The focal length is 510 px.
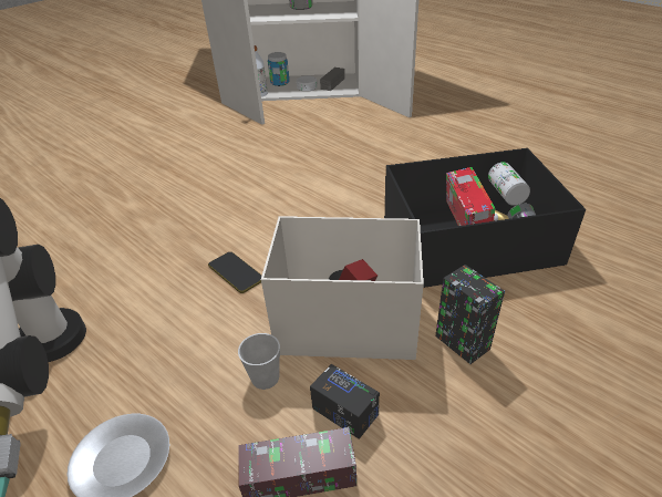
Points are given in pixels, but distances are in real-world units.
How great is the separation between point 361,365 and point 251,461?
1.039 ft

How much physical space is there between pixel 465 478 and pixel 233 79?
161.2 centimetres

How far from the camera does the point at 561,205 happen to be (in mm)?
1251

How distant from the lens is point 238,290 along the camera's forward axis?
124.5cm

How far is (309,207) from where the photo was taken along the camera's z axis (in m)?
1.517

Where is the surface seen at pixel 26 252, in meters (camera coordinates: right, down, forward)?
(-0.581, 0.011, 1.007)

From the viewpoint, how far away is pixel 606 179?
1564 millimetres

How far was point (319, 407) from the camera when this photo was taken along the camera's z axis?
961 mm

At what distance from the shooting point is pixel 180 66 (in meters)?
2.442

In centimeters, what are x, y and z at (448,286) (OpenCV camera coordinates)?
(23.2, 7.5, 99.5)

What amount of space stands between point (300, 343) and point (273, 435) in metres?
0.196

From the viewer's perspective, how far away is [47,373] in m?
0.948

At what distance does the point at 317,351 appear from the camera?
107.3cm

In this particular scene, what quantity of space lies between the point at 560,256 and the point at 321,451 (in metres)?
0.782

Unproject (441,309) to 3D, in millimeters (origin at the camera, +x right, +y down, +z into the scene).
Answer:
(229, 127, 1049)

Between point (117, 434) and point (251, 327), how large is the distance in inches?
13.50

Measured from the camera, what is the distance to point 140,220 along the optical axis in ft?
4.929
